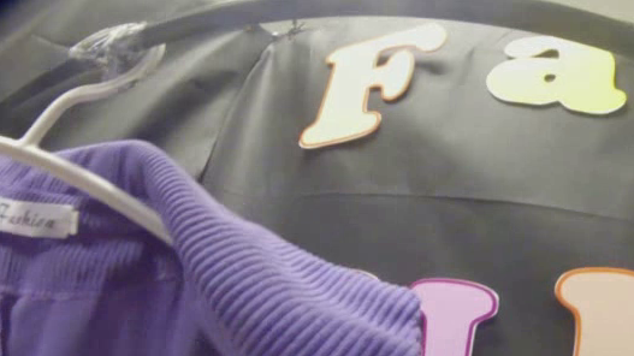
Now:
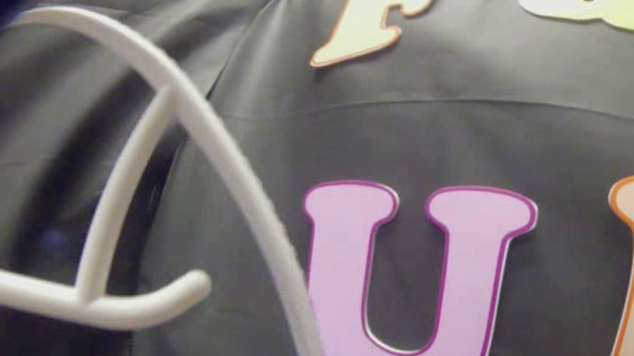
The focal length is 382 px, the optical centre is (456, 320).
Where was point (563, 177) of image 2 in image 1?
[520, 265]
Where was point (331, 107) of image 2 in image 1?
[321, 193]
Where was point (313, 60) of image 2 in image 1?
[301, 141]
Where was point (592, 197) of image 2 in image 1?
[543, 285]
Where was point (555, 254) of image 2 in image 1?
[514, 333]
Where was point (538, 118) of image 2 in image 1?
[499, 214]
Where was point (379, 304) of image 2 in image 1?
out of view
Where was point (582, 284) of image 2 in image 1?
out of view
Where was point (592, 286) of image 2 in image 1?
out of view
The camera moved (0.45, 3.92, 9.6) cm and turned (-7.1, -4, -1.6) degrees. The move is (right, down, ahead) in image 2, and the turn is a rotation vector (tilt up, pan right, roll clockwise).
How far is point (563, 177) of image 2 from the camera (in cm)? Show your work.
Same point in image 1: (520, 265)
Lens distortion: too large to triangulate
Estimated depth: about 36.6 cm
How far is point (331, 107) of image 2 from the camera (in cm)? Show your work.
Same point in image 1: (321, 193)
Lens distortion: too large to triangulate
Estimated depth: about 44.8 cm
